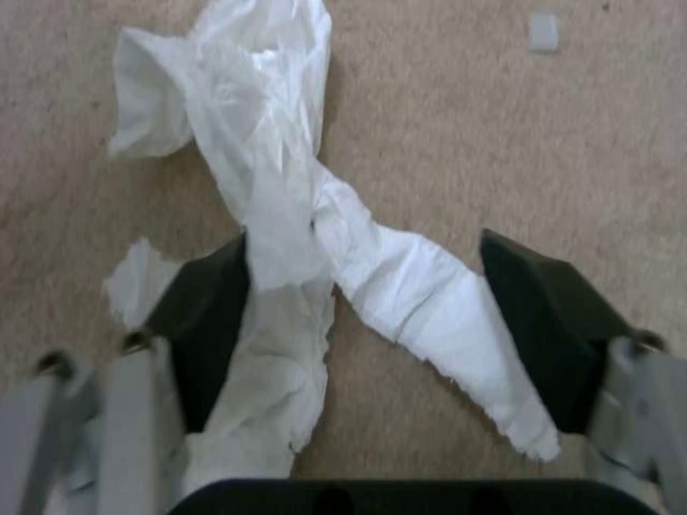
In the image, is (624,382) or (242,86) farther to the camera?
(242,86)

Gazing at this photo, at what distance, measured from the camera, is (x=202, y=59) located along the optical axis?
150 mm

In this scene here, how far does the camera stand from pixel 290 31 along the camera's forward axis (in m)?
0.161

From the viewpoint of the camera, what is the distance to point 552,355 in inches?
3.71

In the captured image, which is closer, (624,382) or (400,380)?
(624,382)

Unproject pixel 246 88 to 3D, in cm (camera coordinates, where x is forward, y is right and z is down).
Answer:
(15.0, -4.3, -5.5)

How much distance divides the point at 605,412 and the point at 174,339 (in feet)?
0.342

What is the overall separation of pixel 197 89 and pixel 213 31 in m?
0.027

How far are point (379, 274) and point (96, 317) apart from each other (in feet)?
0.412

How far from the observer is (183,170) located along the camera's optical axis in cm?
16.9

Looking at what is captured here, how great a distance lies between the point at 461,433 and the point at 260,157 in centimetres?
11.8

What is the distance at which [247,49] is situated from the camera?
158 mm

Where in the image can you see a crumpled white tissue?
(287, 215)

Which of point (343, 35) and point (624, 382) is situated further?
point (343, 35)

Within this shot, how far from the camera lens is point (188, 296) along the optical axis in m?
0.094

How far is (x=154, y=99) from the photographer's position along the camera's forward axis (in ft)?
0.502

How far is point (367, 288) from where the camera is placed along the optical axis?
0.477 ft

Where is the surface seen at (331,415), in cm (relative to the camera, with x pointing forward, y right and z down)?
(14.5, -0.6, 4.9)
